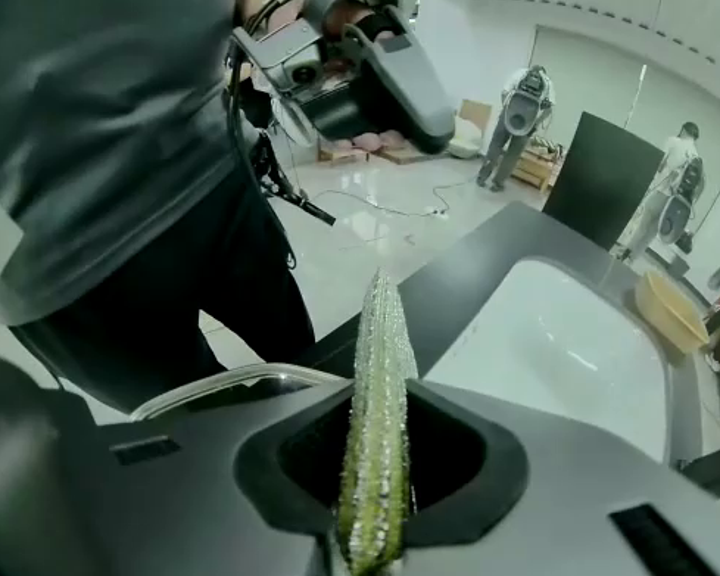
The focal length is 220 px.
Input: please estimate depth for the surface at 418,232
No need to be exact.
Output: Close to 1.7 m.
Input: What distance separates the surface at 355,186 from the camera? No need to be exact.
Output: Its depth is about 2.2 m.
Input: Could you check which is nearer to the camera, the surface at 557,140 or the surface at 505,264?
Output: Should be the surface at 505,264.
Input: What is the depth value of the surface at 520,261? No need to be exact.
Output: I'd say 0.3 m.
